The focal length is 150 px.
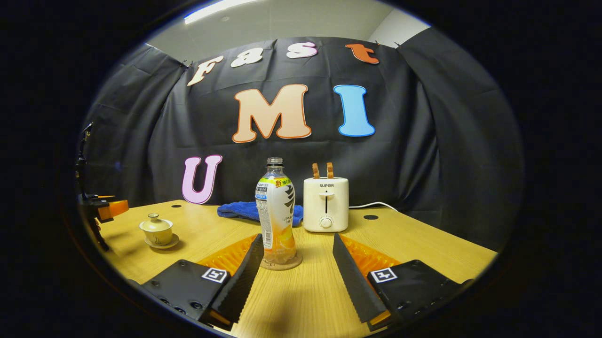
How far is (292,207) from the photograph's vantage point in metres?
0.233

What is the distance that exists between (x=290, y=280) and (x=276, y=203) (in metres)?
0.153

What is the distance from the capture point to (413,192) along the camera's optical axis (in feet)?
1.830

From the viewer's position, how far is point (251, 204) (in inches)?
21.58

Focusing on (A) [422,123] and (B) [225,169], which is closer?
(A) [422,123]

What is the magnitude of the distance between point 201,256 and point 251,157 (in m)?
0.565

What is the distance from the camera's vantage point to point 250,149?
0.706 meters

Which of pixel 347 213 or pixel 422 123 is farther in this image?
pixel 422 123

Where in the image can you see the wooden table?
[423, 243]

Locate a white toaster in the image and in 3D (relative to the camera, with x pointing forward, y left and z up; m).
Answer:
(326, 204), at (0.386, -0.066, -0.095)

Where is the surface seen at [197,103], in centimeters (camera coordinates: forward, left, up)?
(75.4, 72.1, 54.1)

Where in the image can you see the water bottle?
[277,215]

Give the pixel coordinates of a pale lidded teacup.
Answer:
(156,229)

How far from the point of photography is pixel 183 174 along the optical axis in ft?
2.470

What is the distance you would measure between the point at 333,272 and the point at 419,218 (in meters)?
0.599

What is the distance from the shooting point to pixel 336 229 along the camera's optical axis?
380 millimetres

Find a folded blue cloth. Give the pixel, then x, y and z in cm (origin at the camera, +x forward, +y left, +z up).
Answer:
[235,209], at (48.8, 23.4, -14.9)

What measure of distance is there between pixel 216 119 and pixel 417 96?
1131mm

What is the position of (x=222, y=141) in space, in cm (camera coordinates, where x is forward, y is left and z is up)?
(72.4, 43.0, 19.6)

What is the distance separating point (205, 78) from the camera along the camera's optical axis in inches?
29.95

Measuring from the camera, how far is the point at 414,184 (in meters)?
0.551

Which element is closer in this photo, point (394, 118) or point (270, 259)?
point (270, 259)

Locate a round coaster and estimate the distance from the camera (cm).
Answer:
(288, 265), 22.6 cm
